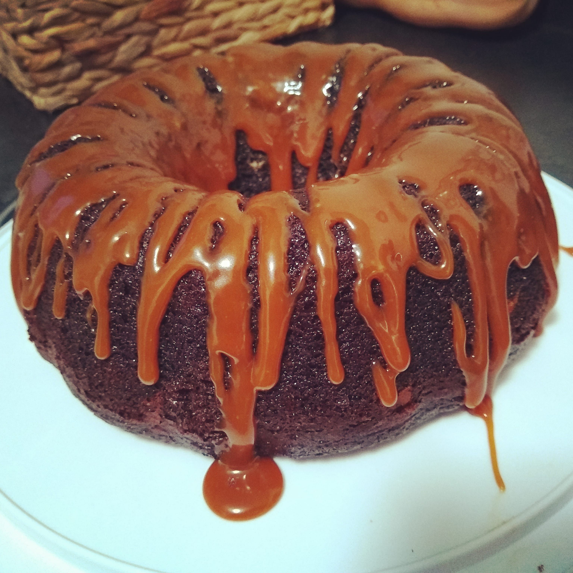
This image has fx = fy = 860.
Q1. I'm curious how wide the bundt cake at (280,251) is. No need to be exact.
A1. 23 cm.

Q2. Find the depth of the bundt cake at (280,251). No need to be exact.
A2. 34 cm.

